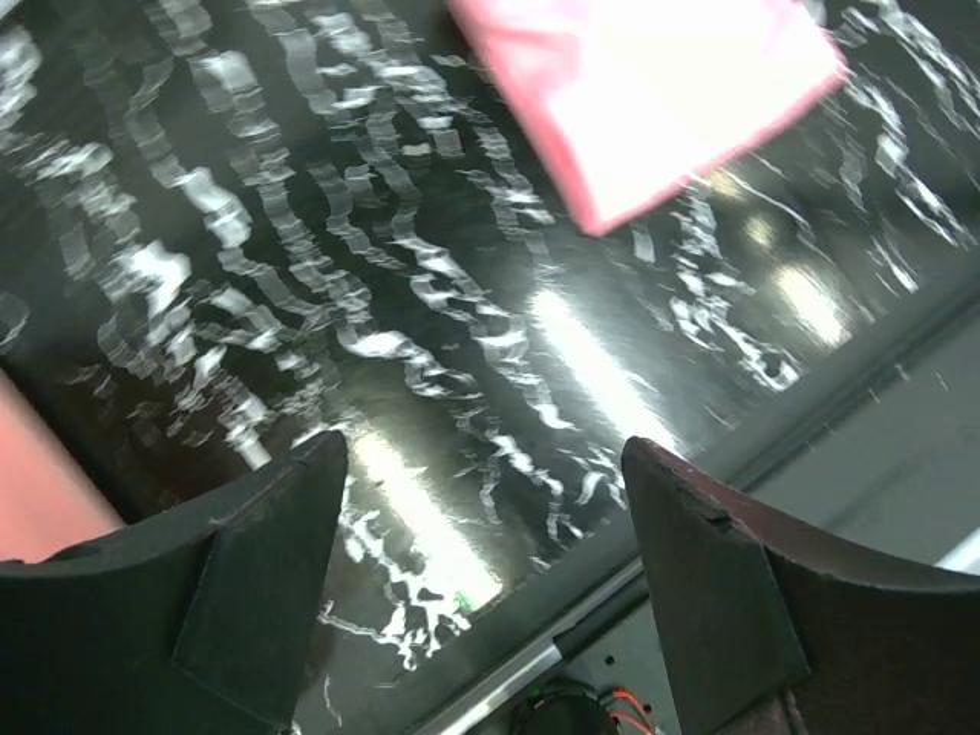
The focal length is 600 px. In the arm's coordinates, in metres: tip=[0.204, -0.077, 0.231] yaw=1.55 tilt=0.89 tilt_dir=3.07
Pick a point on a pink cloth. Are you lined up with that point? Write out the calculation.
Pink cloth: at (634, 95)
Spot straight below the gripper: (463, 410)
Offset right in the image ≈ 0.102 m
Offset up in the image ≈ 0.196 m
Image right, in the arm's axes = (cos(yaw), sin(yaw)) = (cos(1.55), sin(1.55)) = (0.021, 1.000)
Image up, in the arm's axes = (-sin(yaw), cos(yaw)) = (-1.000, 0.021)
Move = offset right · image right + offset up · image up = 0.102 · (0.021, 1.000) + 0.196 · (-1.000, 0.021) = (-0.194, 0.106) m
New position = tip + move = (0.204, -0.077) + (-0.194, 0.106) = (0.010, 0.029) m
Length of the move = √((-0.194)² + 0.106²) = 0.221 m
Lined up (within 0.02 m)? 0.221 ≥ 0.02, so no
